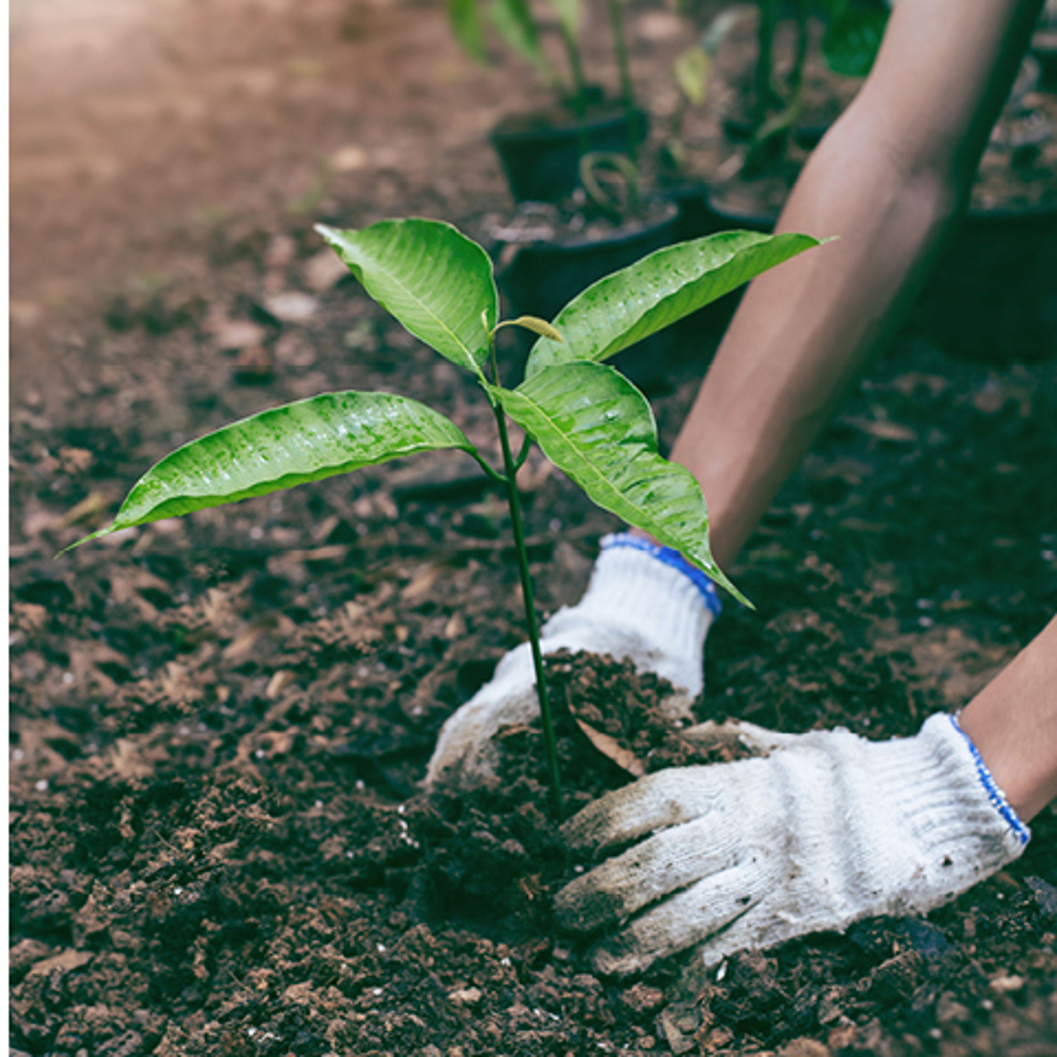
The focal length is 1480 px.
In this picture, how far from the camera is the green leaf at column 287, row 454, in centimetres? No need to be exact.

58 cm

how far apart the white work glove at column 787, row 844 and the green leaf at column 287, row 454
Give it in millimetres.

309 mm

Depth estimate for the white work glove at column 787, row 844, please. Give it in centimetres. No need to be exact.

70 cm

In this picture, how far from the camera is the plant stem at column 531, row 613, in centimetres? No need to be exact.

66 cm

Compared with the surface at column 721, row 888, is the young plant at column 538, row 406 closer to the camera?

yes

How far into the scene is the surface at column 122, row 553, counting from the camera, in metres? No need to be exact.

1.02 m

